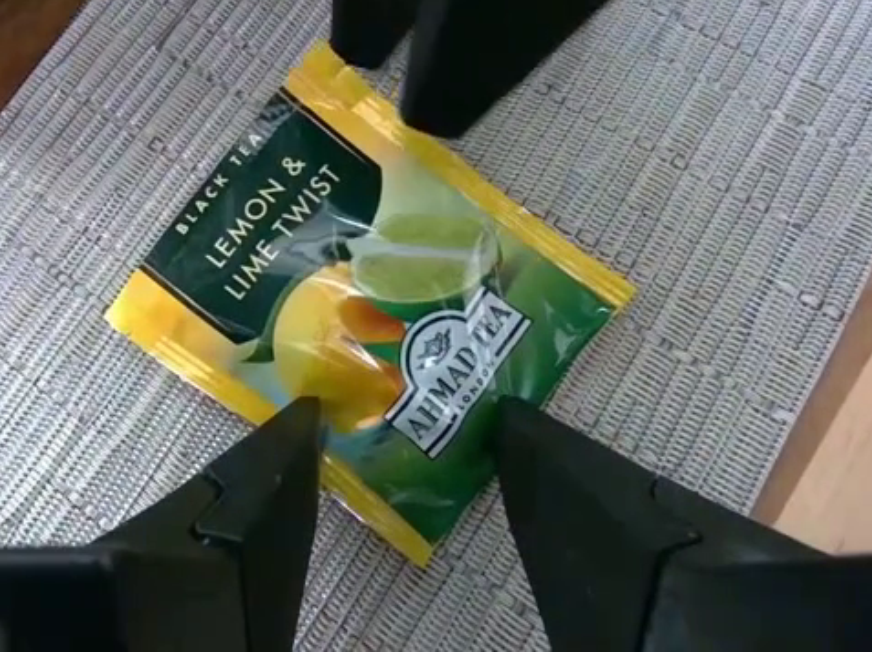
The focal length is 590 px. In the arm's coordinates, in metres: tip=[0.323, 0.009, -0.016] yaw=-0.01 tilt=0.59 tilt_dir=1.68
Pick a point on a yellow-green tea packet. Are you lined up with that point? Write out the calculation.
Yellow-green tea packet: at (372, 305)
Spot straight below the gripper: (421, 431)
Error right in the image ≈ -0.009 m
Error up in the image ≈ 0.022 m
Image right, in the arm's axes = (cos(yaw), sin(yaw)) = (cos(-0.01), sin(-0.01)) = (1.000, -0.010)
Image up, in the arm's axes = (-sin(yaw), cos(yaw)) = (0.010, 1.000)
Move = error right × image right + error up × image up = -0.009 × (1.000, -0.010) + 0.022 × (0.010, 1.000) = (-0.009, 0.022) m
Target = tip + move = (0.323, 0.009) + (-0.009, 0.022) = (0.314, 0.031) m
Distance to move = √((-0.009)² + 0.022²) = 0.024 m
Lined up (within 0.02 m)? 0.024 ≥ 0.02, so no
